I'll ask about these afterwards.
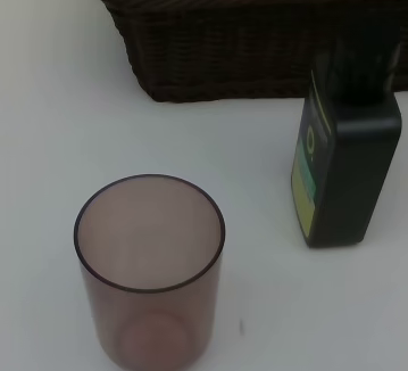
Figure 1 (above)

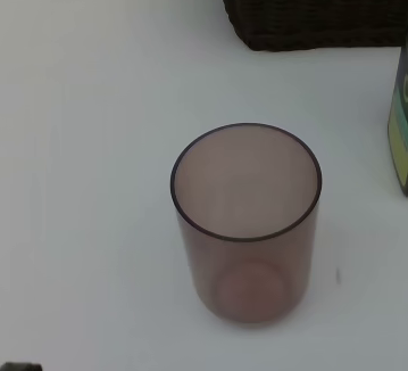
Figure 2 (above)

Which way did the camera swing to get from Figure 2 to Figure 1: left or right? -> right
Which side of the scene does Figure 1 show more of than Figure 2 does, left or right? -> right
